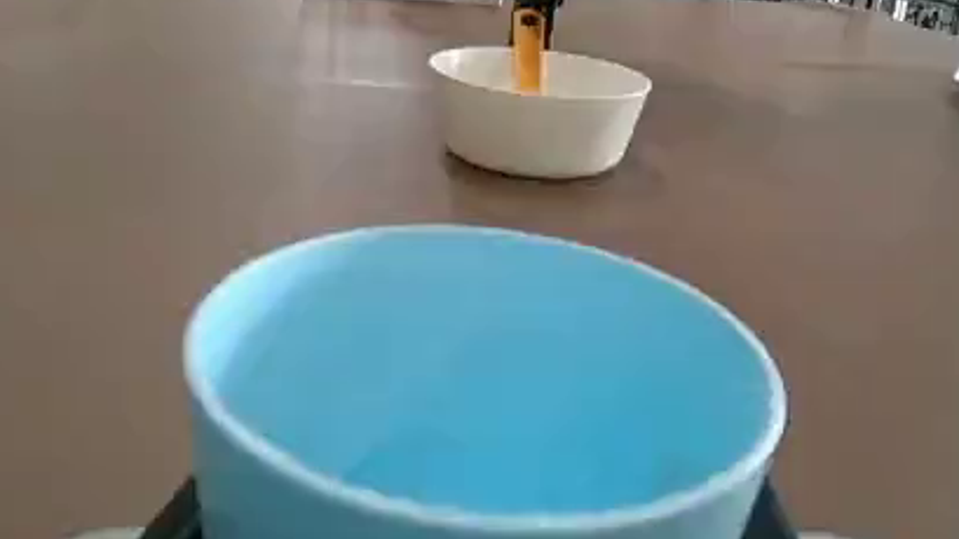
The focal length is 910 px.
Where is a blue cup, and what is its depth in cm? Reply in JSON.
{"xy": [484, 446], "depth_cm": 15.7}
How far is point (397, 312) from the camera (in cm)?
15.0
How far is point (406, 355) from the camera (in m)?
0.152
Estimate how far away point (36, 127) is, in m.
0.462
